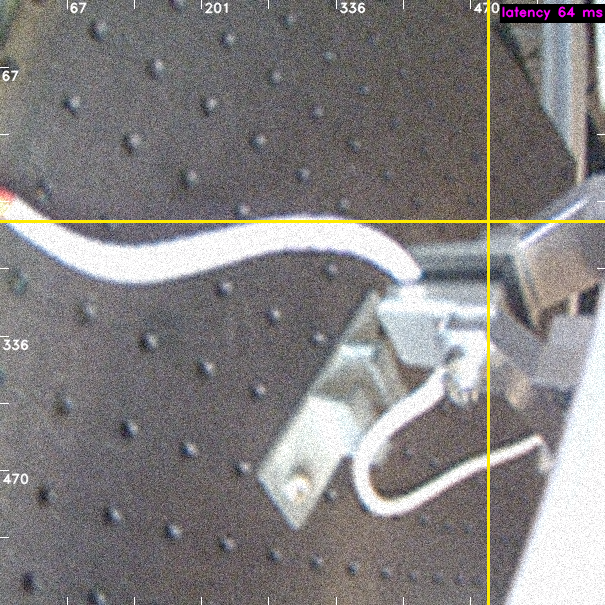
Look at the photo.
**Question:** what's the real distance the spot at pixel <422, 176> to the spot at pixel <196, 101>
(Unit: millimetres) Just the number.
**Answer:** 135

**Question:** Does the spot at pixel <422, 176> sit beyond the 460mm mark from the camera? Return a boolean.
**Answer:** False

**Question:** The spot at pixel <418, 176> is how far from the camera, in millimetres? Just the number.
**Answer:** 263

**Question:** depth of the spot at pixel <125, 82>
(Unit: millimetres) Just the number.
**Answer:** 168

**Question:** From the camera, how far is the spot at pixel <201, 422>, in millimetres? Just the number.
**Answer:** 184

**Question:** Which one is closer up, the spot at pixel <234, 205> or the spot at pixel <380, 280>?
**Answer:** spot at pixel <234, 205>

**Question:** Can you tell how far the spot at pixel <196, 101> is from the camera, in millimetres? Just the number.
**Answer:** 185

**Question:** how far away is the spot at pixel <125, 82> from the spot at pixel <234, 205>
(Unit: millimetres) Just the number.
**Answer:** 56

